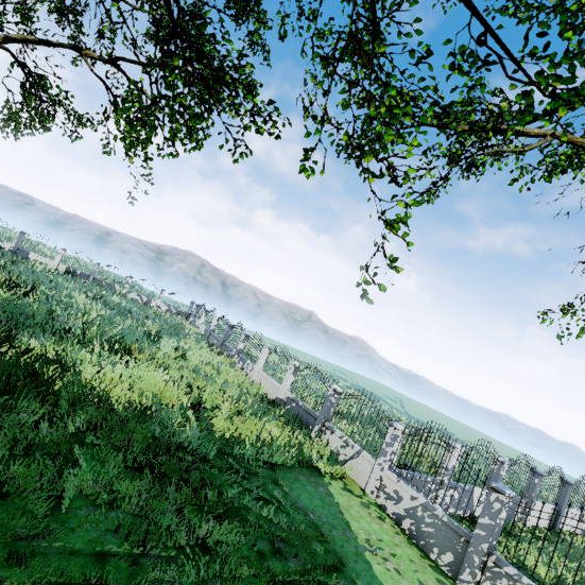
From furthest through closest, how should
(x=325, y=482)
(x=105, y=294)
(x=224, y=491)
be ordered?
(x=105, y=294), (x=325, y=482), (x=224, y=491)

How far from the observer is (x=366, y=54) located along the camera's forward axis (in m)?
7.59

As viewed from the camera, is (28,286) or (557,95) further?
(28,286)

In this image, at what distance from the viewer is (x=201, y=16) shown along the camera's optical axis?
970 cm

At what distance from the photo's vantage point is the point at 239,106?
1131 centimetres

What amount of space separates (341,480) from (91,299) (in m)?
20.2

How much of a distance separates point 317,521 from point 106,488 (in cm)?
454

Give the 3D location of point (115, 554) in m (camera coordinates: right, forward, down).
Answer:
(-2.34, 4.37, 3.45)

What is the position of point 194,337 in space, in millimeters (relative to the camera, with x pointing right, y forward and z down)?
(-7157, 24433, 3252)

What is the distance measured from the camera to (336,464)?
11.4 meters

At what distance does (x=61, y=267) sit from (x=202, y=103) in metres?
24.7

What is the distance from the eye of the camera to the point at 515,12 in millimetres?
17798

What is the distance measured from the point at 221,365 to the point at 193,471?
39.9 feet

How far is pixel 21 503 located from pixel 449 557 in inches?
351

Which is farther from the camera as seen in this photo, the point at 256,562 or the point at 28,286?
the point at 28,286

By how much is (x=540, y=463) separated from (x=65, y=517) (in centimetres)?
7171

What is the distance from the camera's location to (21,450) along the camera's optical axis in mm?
5501

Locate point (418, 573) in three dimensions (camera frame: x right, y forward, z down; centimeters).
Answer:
(266, 728, 598)

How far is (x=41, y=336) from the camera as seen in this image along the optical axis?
10050 mm

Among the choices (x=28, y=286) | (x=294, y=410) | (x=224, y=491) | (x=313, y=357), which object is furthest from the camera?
(x=313, y=357)

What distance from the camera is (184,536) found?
5.17m

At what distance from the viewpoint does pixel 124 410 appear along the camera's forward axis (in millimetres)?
7881

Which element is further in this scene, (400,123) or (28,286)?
(28,286)
